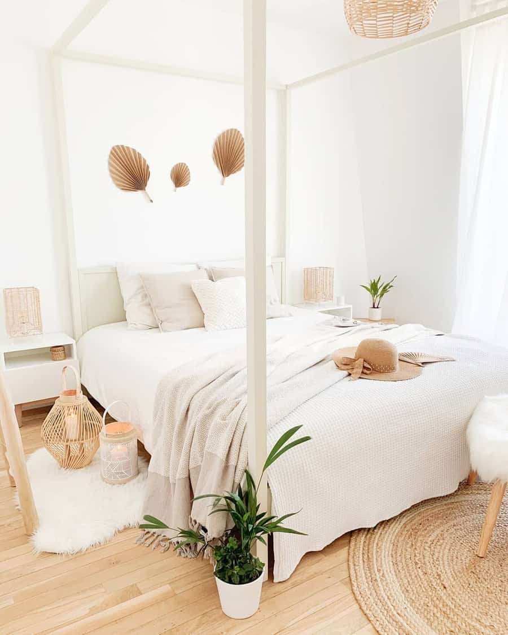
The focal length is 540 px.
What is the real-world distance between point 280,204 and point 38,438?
259 centimetres

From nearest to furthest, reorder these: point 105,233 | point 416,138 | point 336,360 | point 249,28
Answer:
point 249,28 → point 336,360 → point 105,233 → point 416,138

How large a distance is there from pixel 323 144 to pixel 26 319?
9.23 ft

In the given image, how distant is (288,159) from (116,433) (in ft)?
9.03

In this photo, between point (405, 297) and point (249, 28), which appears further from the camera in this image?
point (405, 297)

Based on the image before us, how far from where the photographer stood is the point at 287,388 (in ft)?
7.41

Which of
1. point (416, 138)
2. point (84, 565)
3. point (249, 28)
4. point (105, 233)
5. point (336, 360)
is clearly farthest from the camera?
point (416, 138)

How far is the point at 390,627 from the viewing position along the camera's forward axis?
68.6 inches

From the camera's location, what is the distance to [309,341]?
3066mm

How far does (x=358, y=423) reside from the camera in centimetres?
210

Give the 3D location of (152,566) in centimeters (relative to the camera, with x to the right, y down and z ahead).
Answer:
(-39, 95, 206)

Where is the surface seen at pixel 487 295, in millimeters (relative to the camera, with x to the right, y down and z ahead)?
(1756, -165, 4074)

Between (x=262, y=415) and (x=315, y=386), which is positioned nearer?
(x=262, y=415)

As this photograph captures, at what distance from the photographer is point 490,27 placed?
379cm

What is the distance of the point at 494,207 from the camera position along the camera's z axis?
3.99 m

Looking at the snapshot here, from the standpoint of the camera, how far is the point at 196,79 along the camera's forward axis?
394cm

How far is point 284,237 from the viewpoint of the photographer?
4520 mm

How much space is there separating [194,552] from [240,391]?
65 centimetres

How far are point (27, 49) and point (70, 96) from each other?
347 mm

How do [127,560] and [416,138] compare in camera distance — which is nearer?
[127,560]

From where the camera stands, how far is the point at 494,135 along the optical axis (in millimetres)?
3916

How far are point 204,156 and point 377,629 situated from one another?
3310mm

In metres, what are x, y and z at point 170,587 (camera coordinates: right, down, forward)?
(-0.30, 0.96, 1.94)
